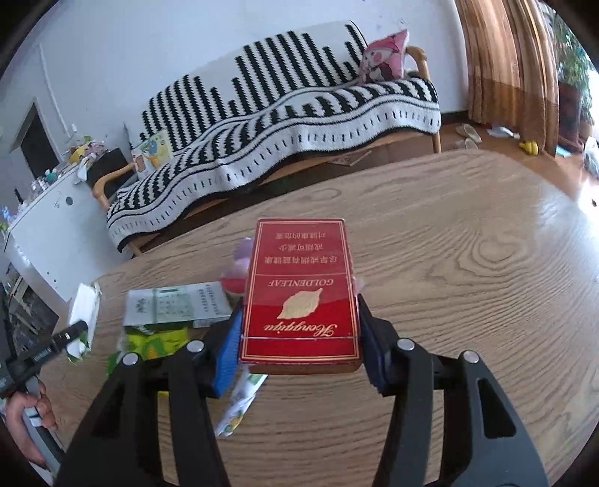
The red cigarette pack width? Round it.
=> From the image, the width of the red cigarette pack is estimated at 0.06 metres.
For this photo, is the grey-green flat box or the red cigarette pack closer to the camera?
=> In this photo, of the grey-green flat box and the red cigarette pack, the one closer to the camera is the red cigarette pack.
